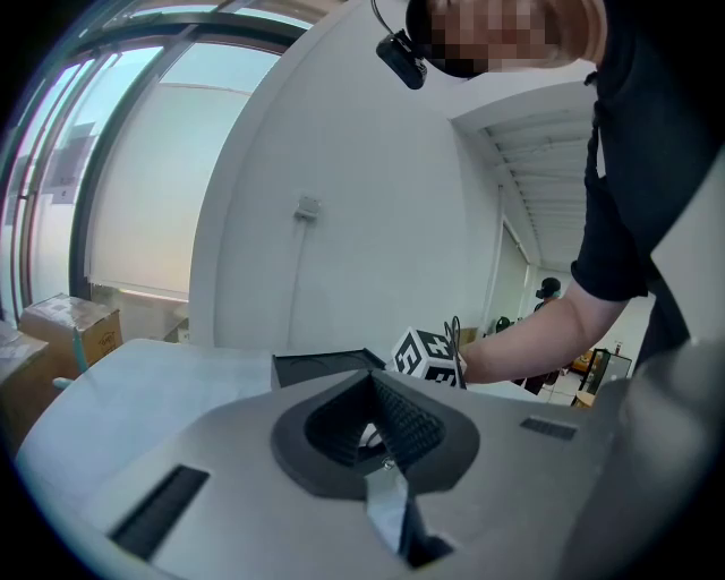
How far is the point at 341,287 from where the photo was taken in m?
0.75

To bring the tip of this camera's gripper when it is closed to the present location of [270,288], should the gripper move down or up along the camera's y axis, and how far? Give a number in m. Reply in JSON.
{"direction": "up", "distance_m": 0.056}

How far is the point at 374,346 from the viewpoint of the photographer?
921mm

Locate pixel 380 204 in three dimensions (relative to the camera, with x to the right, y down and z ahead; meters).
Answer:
(0.079, -0.417, 0.788)

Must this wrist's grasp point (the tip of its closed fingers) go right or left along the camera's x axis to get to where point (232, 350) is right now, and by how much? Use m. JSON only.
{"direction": "left", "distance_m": 0.404}

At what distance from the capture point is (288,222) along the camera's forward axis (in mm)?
590

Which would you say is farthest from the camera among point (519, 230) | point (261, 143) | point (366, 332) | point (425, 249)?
point (519, 230)

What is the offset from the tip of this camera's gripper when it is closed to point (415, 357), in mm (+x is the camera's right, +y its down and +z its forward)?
(54, 30, 85)

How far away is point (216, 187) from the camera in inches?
16.35

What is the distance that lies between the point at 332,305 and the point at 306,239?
0.30 metres

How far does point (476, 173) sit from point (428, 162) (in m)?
0.81

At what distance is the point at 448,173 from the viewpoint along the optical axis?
1.05m

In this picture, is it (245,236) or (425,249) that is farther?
(425,249)

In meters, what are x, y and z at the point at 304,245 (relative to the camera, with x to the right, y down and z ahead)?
(-0.234, -0.172, 0.637)

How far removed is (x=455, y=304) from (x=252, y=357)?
146.2 centimetres

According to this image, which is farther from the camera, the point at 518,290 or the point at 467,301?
the point at 518,290

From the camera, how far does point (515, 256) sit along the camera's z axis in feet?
9.55

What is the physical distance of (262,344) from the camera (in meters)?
0.60

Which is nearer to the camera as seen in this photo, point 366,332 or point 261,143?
point 261,143

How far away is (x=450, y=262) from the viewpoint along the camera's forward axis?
1.20m

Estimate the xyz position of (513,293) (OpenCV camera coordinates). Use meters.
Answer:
(3.463, 0.113, 3.214)

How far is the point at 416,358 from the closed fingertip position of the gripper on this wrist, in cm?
10.3

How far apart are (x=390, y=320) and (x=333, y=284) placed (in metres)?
0.41

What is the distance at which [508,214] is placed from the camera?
2072 millimetres

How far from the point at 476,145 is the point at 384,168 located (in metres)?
1.36

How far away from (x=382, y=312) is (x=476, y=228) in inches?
50.07

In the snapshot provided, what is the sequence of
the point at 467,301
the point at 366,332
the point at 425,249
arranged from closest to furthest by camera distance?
the point at 366,332 → the point at 425,249 → the point at 467,301
